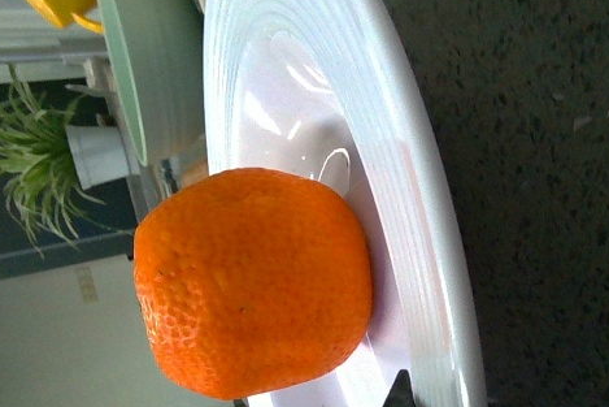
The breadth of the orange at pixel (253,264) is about 6.4 centimeters.
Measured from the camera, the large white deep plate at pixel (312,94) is 16.1 centimeters away.
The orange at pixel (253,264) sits 13.1 centimeters from the camera.
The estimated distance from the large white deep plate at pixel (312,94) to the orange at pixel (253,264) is 6.2 centimeters.
